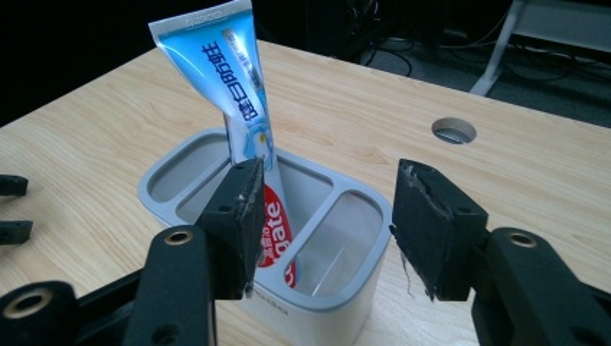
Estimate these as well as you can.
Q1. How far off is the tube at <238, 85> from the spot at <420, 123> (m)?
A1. 0.28m or so.

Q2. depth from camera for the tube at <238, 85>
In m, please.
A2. The camera is 0.16m from the tube at <238, 85>.

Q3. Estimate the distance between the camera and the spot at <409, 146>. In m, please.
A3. 0.36m, roughly.

